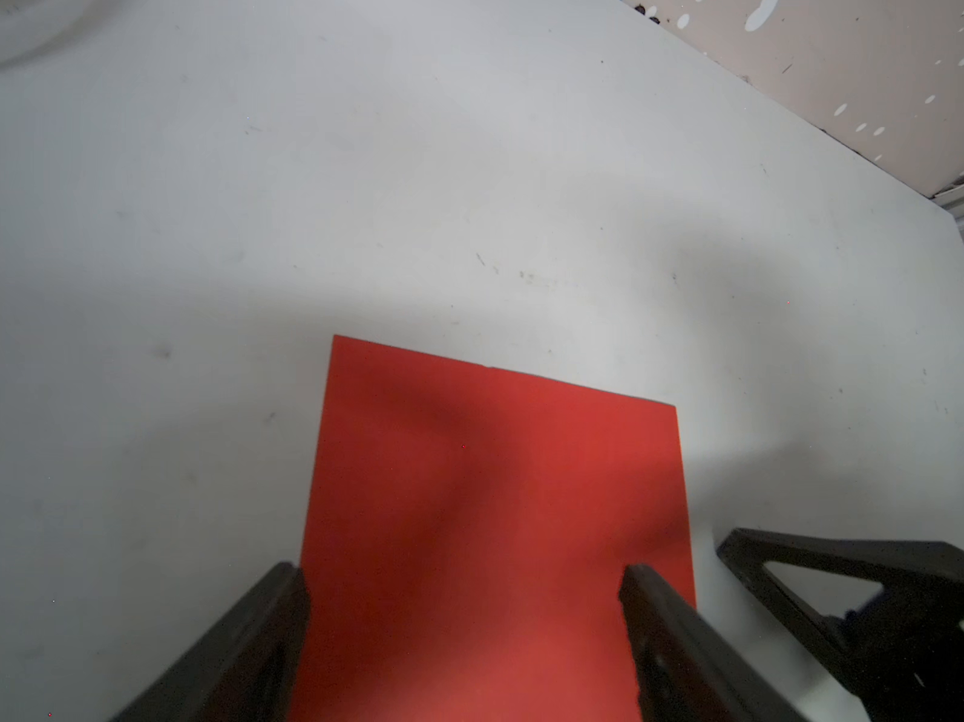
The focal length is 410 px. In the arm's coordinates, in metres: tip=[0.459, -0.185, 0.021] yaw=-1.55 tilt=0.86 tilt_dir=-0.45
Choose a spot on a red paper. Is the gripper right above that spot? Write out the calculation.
Red paper: at (486, 499)
Going straight down, the gripper lands at: (434, 567)
Error right in the image ≈ 0.016 m
Error up in the image ≈ 0.016 m
Image right, in the arm's axes = (cos(yaw), sin(yaw)) = (cos(-1.55), sin(-1.55)) = (0.021, -1.000)
Image up, in the arm's axes = (-sin(yaw), cos(yaw)) = (1.000, 0.021)
Move = error right × image right + error up × image up = 0.016 × (0.021, -1.000) + 0.016 × (1.000, 0.021) = (0.016, -0.016) m
Goal = tip + move = (0.459, -0.185) + (0.016, -0.016) = (0.475, -0.201) m
Distance to move = √(0.016² + (-0.016)²) = 0.023 m
Lined up (within 0.02 m)? 0.023 ≥ 0.02, so no
